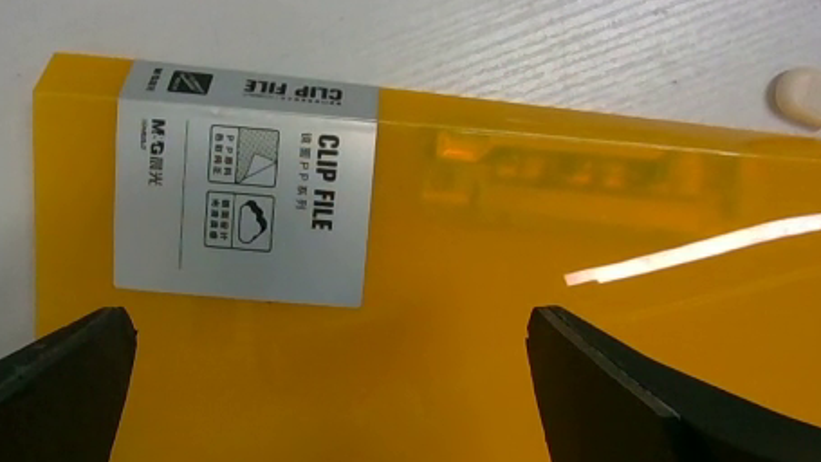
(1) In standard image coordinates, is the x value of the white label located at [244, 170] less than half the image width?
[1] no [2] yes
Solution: 2
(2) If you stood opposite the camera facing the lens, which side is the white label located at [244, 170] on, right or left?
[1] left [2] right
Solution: 2
